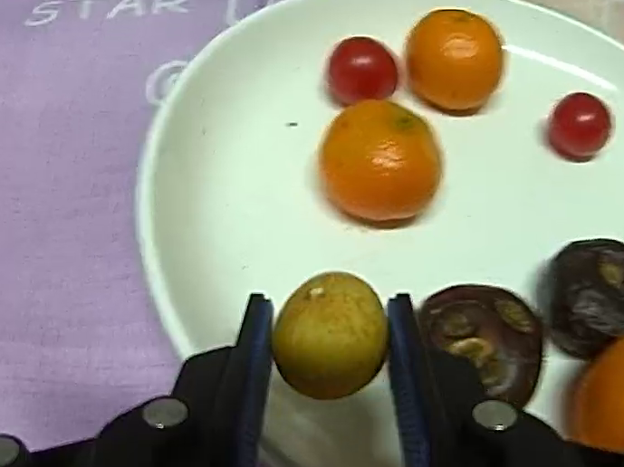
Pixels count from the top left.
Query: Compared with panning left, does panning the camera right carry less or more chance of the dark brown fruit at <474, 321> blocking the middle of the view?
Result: More
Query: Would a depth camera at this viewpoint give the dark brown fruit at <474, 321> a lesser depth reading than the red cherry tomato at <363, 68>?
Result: Yes
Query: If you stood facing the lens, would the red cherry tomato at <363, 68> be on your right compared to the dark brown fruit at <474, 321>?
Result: Yes
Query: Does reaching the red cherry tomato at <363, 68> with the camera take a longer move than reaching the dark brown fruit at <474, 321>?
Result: Yes
